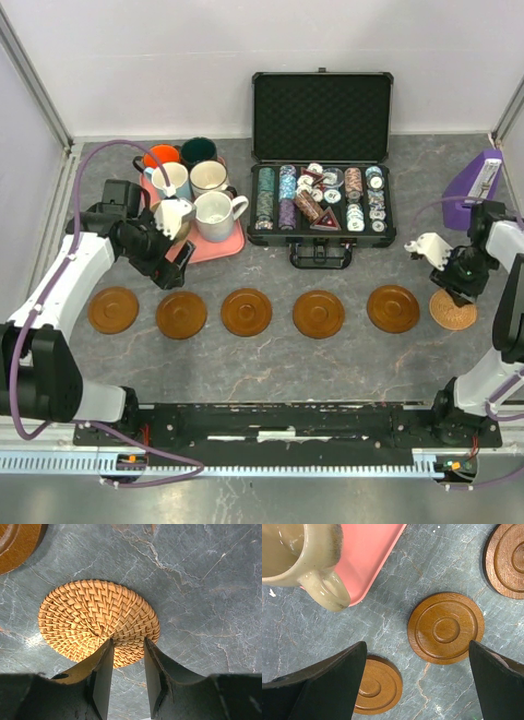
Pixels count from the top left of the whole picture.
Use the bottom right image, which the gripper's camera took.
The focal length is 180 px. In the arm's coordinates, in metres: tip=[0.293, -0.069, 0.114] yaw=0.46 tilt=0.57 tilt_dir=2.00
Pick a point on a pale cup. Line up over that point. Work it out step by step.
Pale cup: pixel (288, 552)
Going straight down, the gripper lands at: (415, 614)
Offset right in the picture ≈ -0.150 m
Offset up in the picture ≈ 0.080 m
Picture right, in the arm's axes = (cos(yaw), sin(yaw)) = (cos(0.46), sin(0.46)) = (0.896, 0.444)
Picture up, in the arm's axes = (-sin(yaw), cos(yaw)) = (-0.444, 0.896)
Move = offset right × picture right + offset up × picture up = -0.150 × (0.896, 0.444) + 0.080 × (-0.444, 0.896) = (-0.170, 0.005) m
Target = tip + move = (0.293, -0.069) + (-0.170, 0.005) = (0.123, -0.064) m
Length of the move = √((-0.170)² + 0.005²) = 0.170 m
Lined up before the move (within 0.02 m)? 0.170 ≥ 0.02, so no
